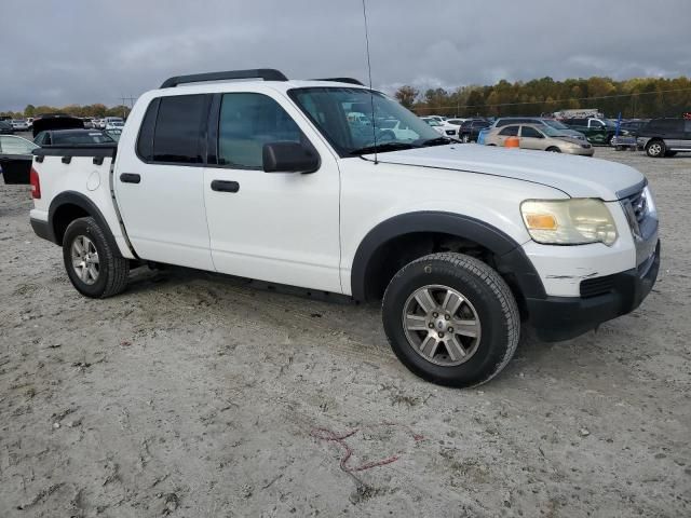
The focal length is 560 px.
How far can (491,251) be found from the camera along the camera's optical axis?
3.15 meters

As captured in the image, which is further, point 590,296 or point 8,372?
point 8,372

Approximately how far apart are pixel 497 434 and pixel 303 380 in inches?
48.0

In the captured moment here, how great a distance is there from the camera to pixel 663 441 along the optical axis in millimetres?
2773

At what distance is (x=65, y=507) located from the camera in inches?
96.1

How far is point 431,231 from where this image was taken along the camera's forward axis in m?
3.17

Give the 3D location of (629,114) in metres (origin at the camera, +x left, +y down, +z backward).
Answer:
(-22.01, -11.15, -43.66)

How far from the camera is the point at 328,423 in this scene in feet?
9.93

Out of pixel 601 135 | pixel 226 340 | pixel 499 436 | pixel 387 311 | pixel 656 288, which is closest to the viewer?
pixel 499 436

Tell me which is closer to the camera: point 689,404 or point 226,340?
point 689,404

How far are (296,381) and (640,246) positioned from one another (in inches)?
84.4

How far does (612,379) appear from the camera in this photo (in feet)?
11.2

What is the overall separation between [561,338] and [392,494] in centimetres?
128

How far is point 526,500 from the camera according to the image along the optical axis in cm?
241

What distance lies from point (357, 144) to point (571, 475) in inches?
89.5

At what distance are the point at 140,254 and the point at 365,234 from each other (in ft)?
7.22

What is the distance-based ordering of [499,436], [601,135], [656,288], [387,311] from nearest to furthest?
[499,436], [387,311], [656,288], [601,135]

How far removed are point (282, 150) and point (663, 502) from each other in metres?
2.55

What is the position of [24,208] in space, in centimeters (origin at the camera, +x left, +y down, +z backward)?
(621, -97, -1091)

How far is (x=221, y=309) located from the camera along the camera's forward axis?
4.80 m

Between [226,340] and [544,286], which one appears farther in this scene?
[226,340]

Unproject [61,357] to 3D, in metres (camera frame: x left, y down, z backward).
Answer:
(1.98, 0.69, -3.94)

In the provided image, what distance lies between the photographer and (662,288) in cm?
499
